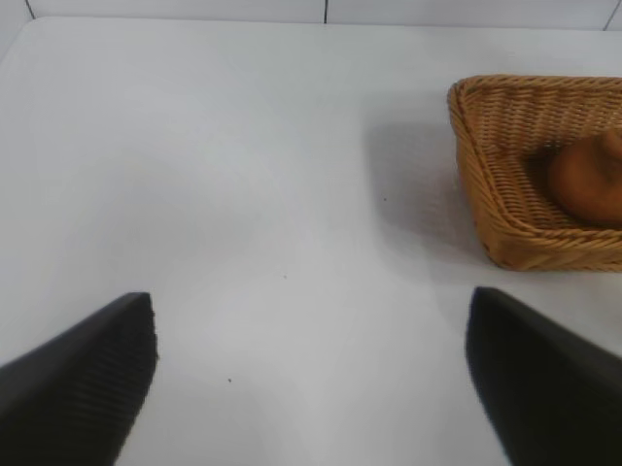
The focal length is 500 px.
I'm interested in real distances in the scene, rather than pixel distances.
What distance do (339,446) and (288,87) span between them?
0.40 meters

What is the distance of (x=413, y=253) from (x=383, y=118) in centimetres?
18.2

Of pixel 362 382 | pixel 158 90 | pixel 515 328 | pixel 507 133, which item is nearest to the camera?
pixel 515 328

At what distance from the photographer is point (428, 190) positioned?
49.4cm

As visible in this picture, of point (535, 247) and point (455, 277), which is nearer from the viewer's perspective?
point (535, 247)

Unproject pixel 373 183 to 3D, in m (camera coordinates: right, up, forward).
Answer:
(0.056, 0.037, 0.498)

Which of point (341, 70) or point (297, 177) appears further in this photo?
point (341, 70)

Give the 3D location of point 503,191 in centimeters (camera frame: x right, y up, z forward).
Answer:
(17.7, 2.7, 47.7)

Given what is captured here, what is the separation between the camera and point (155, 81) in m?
0.58

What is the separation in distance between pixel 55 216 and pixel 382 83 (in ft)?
1.24

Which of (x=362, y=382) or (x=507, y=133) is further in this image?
(x=507, y=133)

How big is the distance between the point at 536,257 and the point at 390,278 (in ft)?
0.38

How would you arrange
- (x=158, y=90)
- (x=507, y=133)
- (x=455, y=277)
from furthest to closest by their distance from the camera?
1. (x=158, y=90)
2. (x=507, y=133)
3. (x=455, y=277)

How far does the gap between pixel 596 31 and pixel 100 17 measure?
662 mm

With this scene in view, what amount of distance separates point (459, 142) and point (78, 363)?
400 millimetres

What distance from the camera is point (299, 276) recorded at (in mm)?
426

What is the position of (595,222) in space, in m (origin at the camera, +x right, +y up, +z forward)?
(0.247, -0.003, 0.449)

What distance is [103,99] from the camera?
557 millimetres

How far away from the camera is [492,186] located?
39.3cm

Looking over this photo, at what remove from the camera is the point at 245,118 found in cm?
54.9

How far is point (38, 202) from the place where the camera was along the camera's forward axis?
1.519 feet

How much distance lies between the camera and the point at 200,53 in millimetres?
618

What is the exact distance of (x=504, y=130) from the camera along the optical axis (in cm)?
49.5
